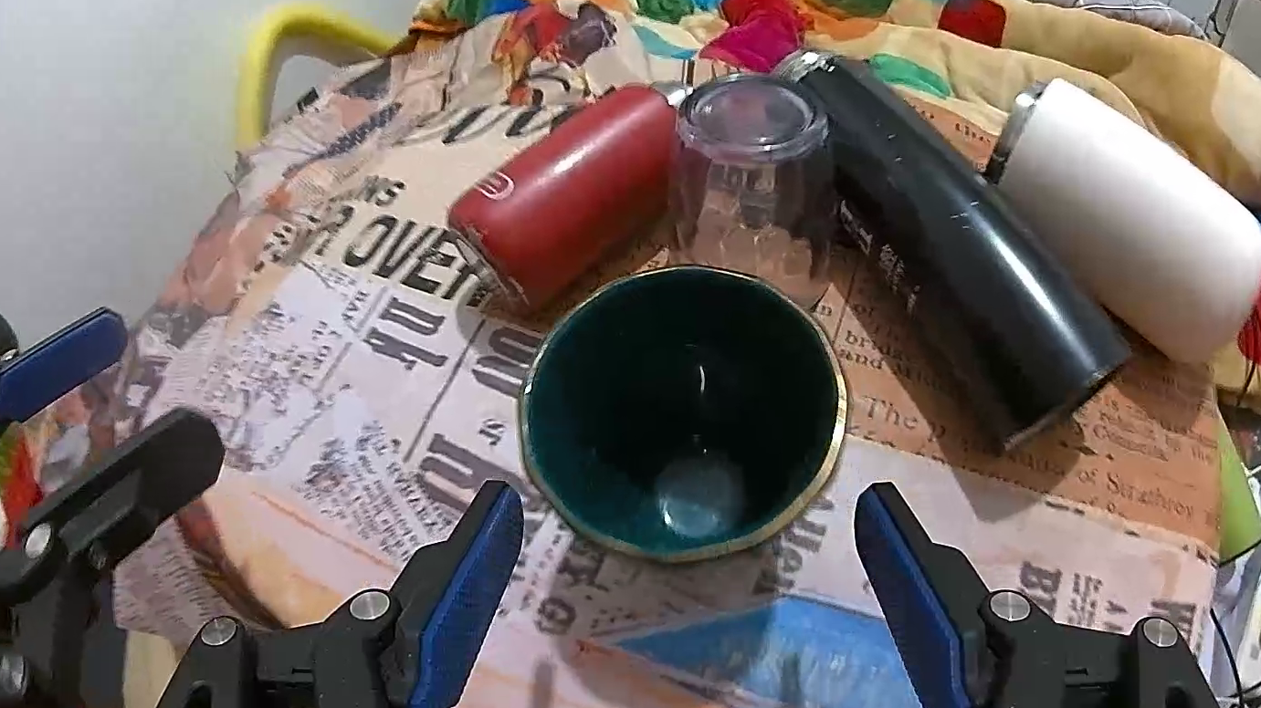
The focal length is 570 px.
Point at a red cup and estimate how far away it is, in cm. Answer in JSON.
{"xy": [563, 194], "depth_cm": 21.8}
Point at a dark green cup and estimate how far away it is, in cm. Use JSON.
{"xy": [682, 413], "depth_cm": 17.8}
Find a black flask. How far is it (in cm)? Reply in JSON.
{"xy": [956, 258], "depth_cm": 18.1}
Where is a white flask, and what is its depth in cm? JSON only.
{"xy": [1129, 222], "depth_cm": 17.3}
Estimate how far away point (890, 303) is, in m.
0.237
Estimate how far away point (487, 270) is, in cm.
21.8
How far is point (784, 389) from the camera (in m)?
0.148
